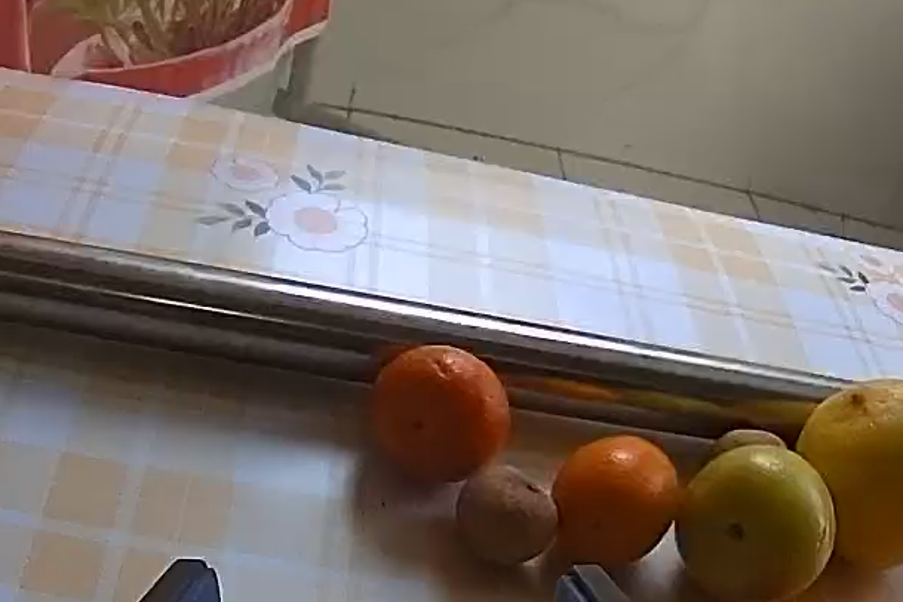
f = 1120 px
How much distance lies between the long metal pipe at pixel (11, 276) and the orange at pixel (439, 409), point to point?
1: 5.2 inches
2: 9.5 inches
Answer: 1: 5.2 inches
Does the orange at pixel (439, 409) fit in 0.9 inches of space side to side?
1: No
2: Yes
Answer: 1: No
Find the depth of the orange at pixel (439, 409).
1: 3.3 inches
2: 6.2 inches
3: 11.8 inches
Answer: 3: 11.8 inches
